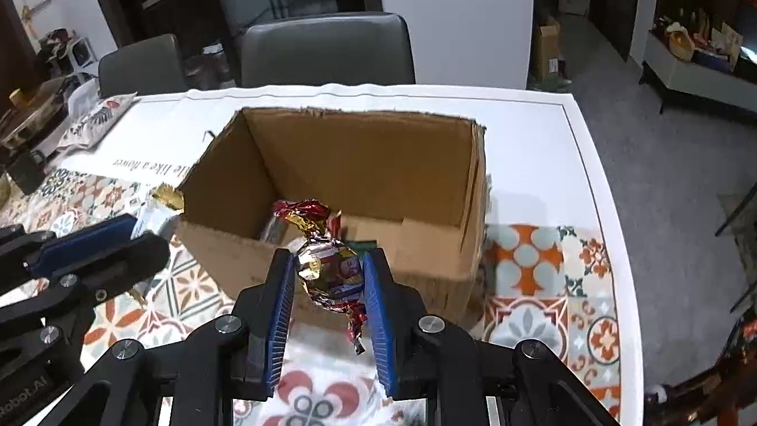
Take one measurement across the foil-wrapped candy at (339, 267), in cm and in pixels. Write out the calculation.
Actual size ≈ 2.1 cm
Opposite edges: (304, 285), (359, 257)
Apparent size = √((359 - 304)² + (285 - 257)²) = 62 px
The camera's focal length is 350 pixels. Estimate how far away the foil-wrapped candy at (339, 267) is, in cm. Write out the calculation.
Distance = focal length × actual size / apparent size = 350 × 2.1 / 62 = 11.9 cm
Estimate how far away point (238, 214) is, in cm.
34.8
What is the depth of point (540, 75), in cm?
121.1
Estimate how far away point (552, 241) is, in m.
0.32
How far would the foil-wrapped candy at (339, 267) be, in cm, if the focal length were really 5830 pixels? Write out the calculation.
Distance = focal length × actual size / apparent size = 5830 × 2.1 / 62 = 197.5 cm
